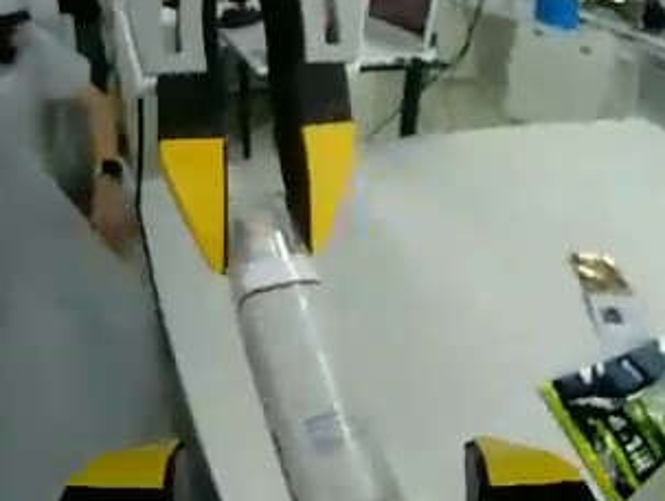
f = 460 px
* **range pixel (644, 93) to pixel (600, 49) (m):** 0.646
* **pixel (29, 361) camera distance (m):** 0.198
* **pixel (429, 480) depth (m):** 0.256
